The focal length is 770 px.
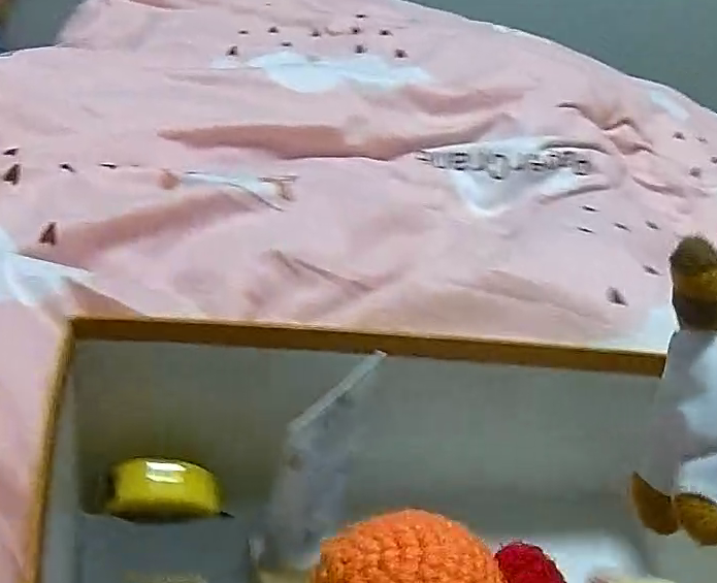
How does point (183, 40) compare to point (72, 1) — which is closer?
point (183, 40)

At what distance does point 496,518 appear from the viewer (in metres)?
0.380

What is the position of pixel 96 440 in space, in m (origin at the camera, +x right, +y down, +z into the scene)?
(-0.113, 0.060, 0.312)

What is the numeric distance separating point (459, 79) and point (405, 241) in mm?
328

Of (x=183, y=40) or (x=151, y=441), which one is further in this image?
(x=183, y=40)

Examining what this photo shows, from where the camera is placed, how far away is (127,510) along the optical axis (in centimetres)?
30.6

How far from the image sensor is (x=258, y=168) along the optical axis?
614mm

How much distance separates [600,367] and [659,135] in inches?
26.04

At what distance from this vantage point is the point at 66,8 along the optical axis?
185.5cm

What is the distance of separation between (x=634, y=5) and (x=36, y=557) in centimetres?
200.0

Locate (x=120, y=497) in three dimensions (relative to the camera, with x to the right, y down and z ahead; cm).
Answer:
(-10.2, 8.3, 30.5)

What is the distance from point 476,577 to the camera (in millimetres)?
135

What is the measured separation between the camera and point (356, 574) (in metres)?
0.136

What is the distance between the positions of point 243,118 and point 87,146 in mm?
142

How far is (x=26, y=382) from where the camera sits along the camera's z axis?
0.327 metres

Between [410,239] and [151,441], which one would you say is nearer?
[151,441]

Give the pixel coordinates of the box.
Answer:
[55, 467]

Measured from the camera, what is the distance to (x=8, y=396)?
1.028 feet
